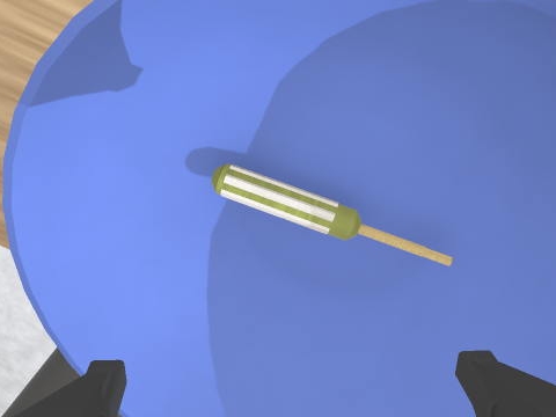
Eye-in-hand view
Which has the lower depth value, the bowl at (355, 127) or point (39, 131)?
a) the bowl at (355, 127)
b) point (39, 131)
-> b) point (39, 131)
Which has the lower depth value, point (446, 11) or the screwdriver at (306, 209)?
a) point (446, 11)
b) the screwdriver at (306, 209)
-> a) point (446, 11)
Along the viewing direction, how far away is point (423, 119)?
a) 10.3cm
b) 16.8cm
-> b) 16.8cm
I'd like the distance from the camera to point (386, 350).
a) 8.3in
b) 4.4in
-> a) 8.3in
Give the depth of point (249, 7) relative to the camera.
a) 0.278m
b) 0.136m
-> b) 0.136m
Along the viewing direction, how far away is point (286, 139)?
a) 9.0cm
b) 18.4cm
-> b) 18.4cm
